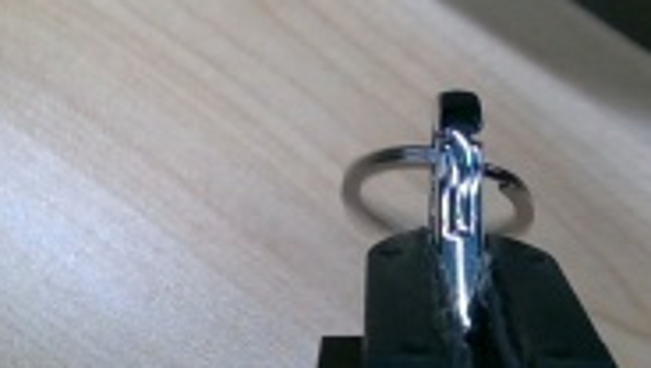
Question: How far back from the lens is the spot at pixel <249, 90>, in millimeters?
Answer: About 168 millimeters

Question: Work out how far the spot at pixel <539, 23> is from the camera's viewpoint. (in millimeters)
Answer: About 160 millimeters

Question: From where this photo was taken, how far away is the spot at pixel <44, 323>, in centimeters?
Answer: About 17.1 centimeters

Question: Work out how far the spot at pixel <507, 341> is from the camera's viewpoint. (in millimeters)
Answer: About 83 millimeters

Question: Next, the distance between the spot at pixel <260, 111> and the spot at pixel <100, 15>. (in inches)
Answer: About 1.6 inches

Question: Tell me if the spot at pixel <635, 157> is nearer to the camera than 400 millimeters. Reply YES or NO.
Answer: YES

